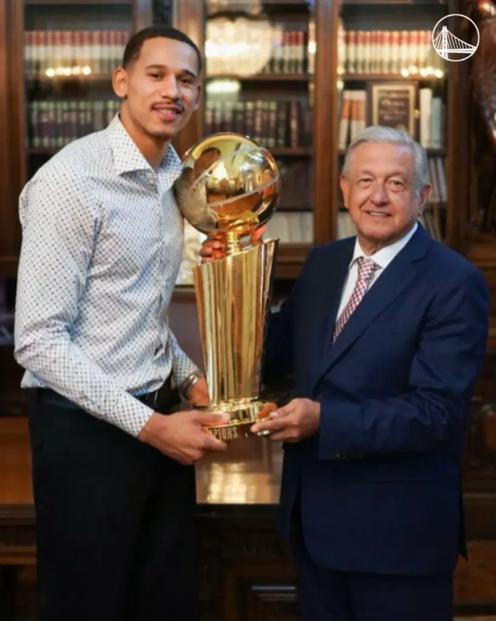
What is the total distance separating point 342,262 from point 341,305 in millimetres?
92

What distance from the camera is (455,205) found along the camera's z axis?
3.68 metres

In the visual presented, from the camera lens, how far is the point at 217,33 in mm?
3750

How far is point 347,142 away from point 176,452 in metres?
2.56

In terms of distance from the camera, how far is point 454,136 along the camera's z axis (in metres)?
3.66

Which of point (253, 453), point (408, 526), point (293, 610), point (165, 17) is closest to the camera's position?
point (408, 526)

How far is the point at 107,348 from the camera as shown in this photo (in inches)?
56.3

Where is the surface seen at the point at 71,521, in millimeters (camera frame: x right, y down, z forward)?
(-301, 360, 1460)

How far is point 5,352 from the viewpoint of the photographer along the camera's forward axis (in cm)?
372

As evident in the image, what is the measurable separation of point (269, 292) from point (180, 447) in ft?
1.10

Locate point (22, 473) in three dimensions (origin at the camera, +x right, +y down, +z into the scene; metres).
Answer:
(-0.56, 0.41, 2.14)

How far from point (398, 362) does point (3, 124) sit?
2.73 m

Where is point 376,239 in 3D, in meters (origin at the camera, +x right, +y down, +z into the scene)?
(0.22, -0.12, 1.48)

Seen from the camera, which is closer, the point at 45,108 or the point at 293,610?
the point at 293,610

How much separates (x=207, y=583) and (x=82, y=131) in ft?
8.25

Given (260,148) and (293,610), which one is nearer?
(260,148)

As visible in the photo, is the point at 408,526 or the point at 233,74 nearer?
the point at 408,526

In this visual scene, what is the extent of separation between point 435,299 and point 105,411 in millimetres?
570

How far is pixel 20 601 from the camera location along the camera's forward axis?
1.92 m

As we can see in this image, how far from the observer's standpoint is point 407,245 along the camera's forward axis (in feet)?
4.87

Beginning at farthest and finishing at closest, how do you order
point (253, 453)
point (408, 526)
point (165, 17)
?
1. point (165, 17)
2. point (253, 453)
3. point (408, 526)

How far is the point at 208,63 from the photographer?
378 cm

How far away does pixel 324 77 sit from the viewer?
365 centimetres
